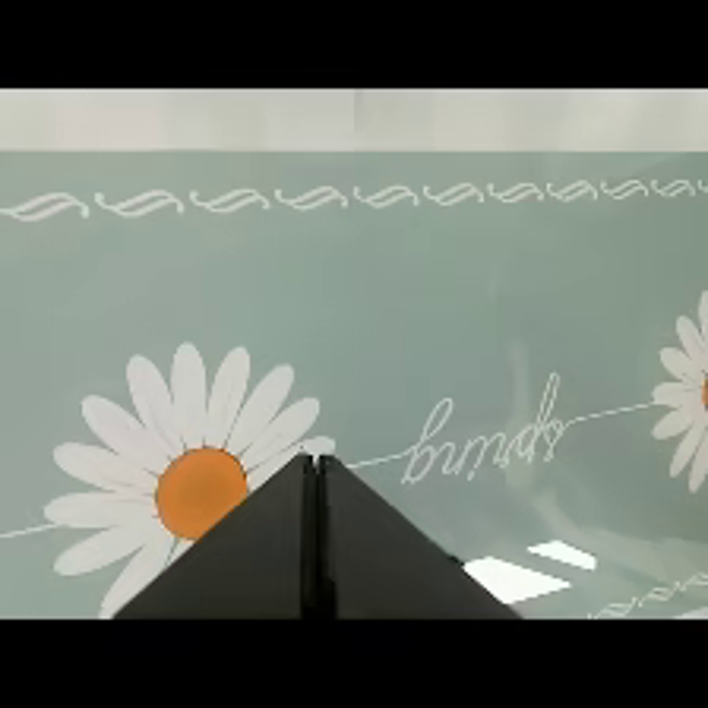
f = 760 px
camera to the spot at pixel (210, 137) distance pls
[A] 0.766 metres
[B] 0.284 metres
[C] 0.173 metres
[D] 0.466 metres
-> B
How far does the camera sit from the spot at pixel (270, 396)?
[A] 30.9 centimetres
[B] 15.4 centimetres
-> A
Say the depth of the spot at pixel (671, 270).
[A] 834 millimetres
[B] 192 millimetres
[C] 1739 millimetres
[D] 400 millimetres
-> D
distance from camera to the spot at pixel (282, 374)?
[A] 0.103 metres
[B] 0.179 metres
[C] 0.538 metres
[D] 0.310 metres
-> D
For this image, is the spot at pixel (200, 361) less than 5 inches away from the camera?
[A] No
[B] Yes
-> A
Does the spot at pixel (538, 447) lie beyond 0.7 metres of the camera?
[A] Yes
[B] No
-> B
